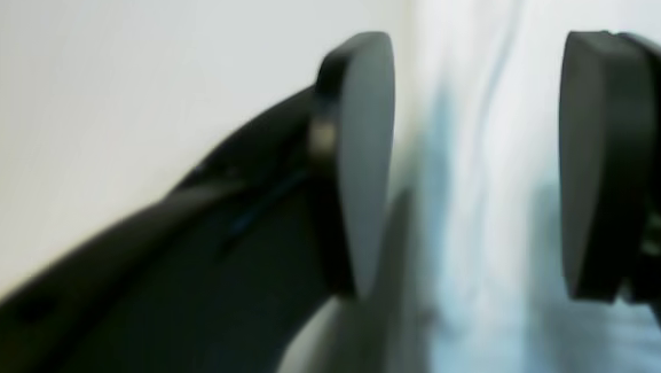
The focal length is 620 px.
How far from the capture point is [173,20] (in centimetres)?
18.3

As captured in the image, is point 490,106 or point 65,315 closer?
point 65,315

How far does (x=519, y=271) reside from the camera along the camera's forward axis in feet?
0.52

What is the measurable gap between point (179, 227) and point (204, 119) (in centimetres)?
10.0

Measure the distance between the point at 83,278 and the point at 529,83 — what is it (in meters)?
0.12

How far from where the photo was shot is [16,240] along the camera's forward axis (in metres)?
0.18

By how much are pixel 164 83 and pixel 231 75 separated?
0.057ft

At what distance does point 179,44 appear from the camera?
181 mm

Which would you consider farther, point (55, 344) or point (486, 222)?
point (486, 222)

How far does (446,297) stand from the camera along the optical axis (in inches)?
6.33

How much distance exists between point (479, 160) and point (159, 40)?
92 millimetres

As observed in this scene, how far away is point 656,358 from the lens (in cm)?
14.8

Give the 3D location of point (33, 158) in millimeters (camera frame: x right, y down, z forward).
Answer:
(-72, -8, 183)

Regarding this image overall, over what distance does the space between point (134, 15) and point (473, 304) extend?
120 millimetres

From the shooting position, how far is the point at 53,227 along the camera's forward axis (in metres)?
0.18

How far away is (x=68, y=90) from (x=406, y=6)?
0.09m

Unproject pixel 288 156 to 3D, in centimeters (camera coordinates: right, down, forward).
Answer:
(-0.5, -0.4, 9.3)

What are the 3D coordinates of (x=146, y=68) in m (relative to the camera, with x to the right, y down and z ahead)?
(-0.047, -0.032, 0.182)

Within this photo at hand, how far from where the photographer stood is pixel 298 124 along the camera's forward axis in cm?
9.8

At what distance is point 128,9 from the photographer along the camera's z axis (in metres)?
0.18
